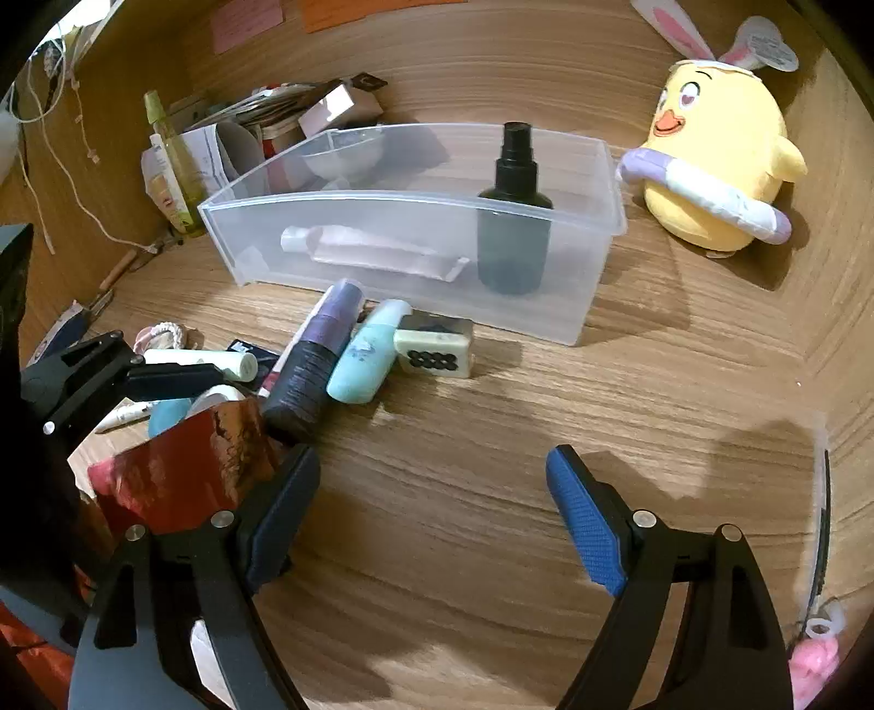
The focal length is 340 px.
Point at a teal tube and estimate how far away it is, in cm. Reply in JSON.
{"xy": [365, 355], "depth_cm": 14.6}
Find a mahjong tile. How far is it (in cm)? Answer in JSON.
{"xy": [433, 353], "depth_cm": 15.1}
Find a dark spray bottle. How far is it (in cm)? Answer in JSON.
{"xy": [513, 229], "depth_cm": 12.4}
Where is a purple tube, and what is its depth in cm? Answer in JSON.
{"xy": [317, 360], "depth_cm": 14.3}
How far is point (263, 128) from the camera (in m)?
0.279
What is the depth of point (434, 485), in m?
0.129
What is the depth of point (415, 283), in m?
0.175
